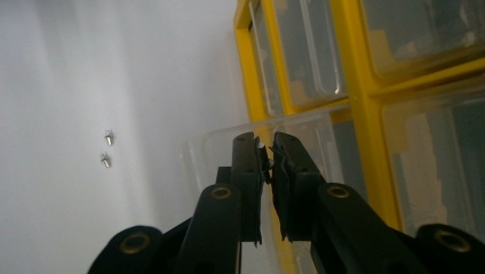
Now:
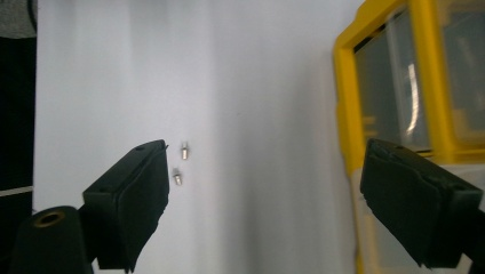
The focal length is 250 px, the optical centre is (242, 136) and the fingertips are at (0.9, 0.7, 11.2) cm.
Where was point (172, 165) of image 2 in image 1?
[99, 152]
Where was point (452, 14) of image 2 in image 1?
[288, 2]
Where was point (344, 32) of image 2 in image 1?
[235, 16]
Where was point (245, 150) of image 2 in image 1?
[163, 129]
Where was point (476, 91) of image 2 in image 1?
[301, 67]
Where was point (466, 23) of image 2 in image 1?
[295, 10]
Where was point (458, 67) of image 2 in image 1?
[288, 47]
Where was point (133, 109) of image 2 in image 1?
[56, 108]
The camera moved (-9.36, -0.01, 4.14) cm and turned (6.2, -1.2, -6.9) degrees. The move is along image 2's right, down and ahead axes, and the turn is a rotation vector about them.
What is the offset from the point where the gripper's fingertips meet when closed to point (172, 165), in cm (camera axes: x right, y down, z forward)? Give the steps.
In image 1: (99, 152)
Lens distortion: small
With the camera's turn undone = (99, 152) rotated by (-6.2, 1.2, 6.9) degrees = (102, 162)
Shift in x = 102 - 172 = -70 px
Pixels from centre = 102 - 242 = -140 px
Depth = (focal length * move right - pixels from centre * move ahead) / shift = (250 * (-9.36) - (-140) * 4.14) / (-70) = (-2340 - (-579.6)) / (-70) = -1760.4 / (-70) = 25.1 cm
Right of the camera = (x - centre x) * depth / focal length = (172 - 242) * 25.1 / 250 = -7.0 cm
Down from the camera = (y - centre y) * depth / focal length = (165 - 136) * 25.1 / 250 = 2.9 cm
From the fingertips = (right, down, depth) - fingertips = (-7.0, 2.9, 25.1) - (0.9, 0.7, 11.2) = (-7.9, 2.2, 13.9) cm
Between the fingers? no
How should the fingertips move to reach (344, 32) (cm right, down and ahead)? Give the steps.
In image 1: (235, 16)
Lens distortion: small
With the camera's turn undone = (235, 16) rotated by (-6.2, 1.2, 6.9) degrees = (253, 48)
Shift in x = 253 - 344 = -91 px
Pixels from centre = 253 - 242 = 11 px
Depth = (focal length * move right - pixels from centre * move ahead) / shift = (250 * (-9.36) - 11 * 4.14) / (-91) = (-2340 - 45.54) / (-91) = -2385.54 / (-91) = 26.2 cm
Right of the camera: about 10.9 cm
Down from the camera: about -11.1 cm
From the fingertips = (right, down, depth) - fingertips = (10.9, -11.1, 26.2) - (0.9, 0.7, 11.2) = (10.0, -11.8, 15.0) cm
Between the fingers? no
